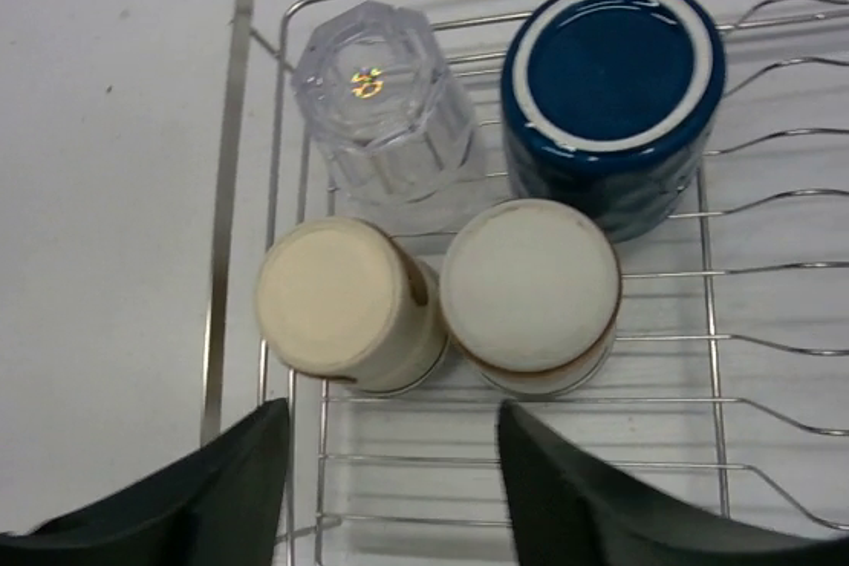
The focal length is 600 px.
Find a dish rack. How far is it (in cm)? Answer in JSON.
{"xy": [770, 268], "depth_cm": 29.9}
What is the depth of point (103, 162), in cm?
41.2
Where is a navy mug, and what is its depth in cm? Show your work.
Position in the image: (614, 78)
Edges: (510, 50), (704, 143)
Size in pixels = sqrt((704 - 510)^2 + (143 - 50)^2) = 215 px
Physical size: about 8.1 cm
Distance = focal length * physical size / size in pixels = 600 * 8.1 / 215 = 22.6 cm
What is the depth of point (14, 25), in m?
0.455
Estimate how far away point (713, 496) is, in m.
0.289
